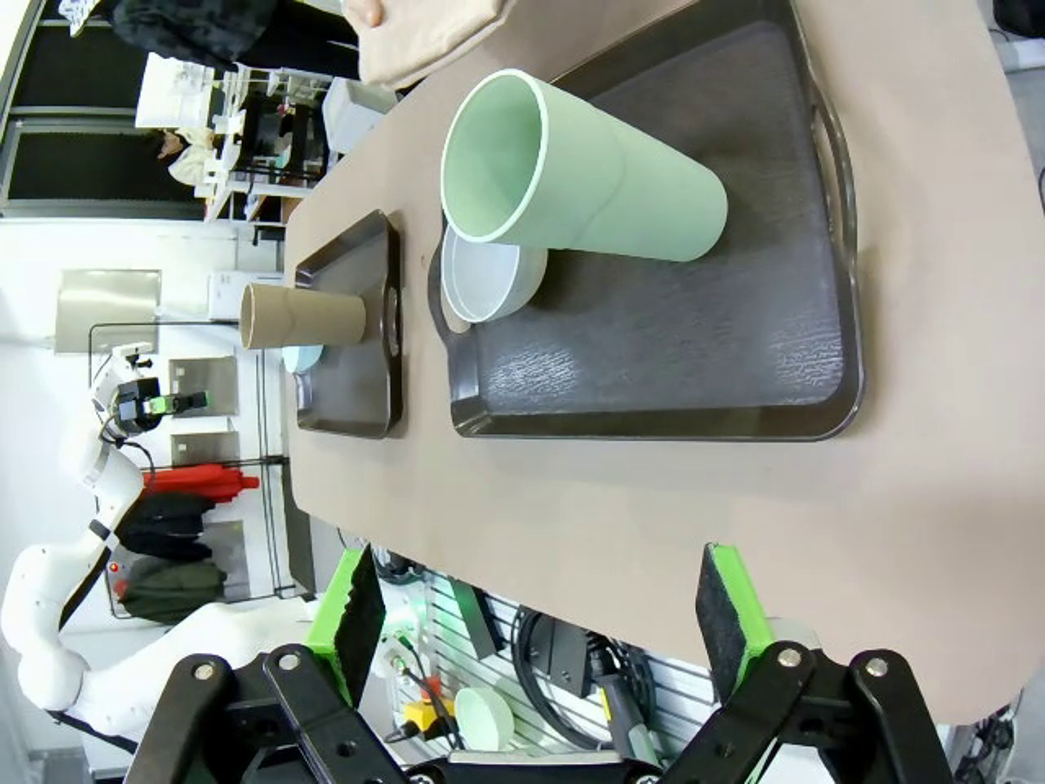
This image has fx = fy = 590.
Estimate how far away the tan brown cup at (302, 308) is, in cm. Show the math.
Physical span ≈ 7.2 cm
Endpoints: (302, 289), (302, 345)
Span in the image = 345 - 289 = 56 px
Distance = focal length · physical span / span in the image = 590 · 7.2 / 56 = 75.9 cm
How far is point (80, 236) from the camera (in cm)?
325.2
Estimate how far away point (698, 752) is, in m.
0.074
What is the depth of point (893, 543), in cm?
27.4
